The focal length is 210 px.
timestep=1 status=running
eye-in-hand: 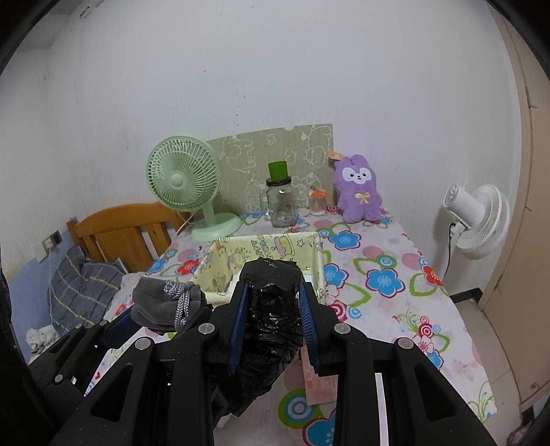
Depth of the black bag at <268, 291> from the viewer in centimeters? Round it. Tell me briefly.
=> About 11 centimeters.
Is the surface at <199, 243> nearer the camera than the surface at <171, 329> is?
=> No.
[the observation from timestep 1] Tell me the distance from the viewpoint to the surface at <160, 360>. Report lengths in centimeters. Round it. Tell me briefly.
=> Around 6 centimeters.
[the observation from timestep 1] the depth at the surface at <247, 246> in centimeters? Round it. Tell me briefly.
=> It's roughly 40 centimeters from the lens.
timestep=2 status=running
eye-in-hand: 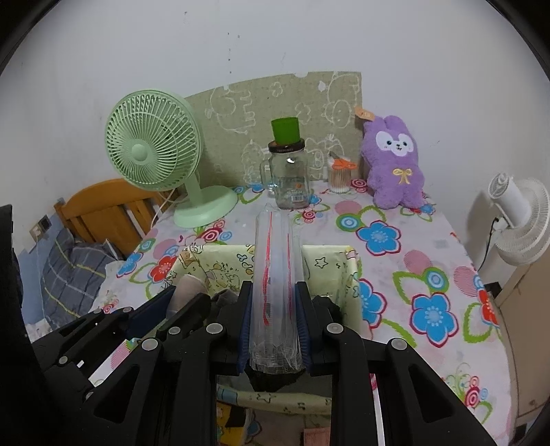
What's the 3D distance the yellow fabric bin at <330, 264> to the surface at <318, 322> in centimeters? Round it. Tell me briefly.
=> About 14 centimeters.
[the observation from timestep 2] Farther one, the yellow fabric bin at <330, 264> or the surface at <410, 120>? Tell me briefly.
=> The surface at <410, 120> is the more distant one.
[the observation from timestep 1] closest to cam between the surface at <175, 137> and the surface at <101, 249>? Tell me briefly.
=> The surface at <175, 137>, I think.
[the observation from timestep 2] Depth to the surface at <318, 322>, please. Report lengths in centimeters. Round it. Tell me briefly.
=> Depth: 8 centimeters.
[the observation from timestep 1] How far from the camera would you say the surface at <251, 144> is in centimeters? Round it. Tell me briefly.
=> It's roughly 65 centimeters from the lens.
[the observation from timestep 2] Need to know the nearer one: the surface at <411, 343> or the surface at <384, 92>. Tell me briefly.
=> Going with the surface at <411, 343>.
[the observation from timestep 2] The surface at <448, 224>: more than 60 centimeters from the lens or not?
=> No.
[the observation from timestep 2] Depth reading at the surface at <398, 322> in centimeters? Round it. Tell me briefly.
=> Looks like 22 centimeters.
